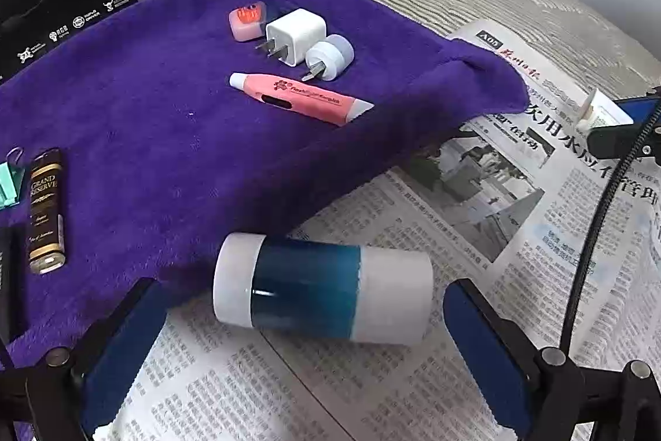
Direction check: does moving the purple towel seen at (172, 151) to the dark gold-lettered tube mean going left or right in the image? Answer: left
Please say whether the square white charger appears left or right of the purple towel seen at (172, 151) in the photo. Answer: right
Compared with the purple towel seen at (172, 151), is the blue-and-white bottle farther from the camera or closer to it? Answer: closer
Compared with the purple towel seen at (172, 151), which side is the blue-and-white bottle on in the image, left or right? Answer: right
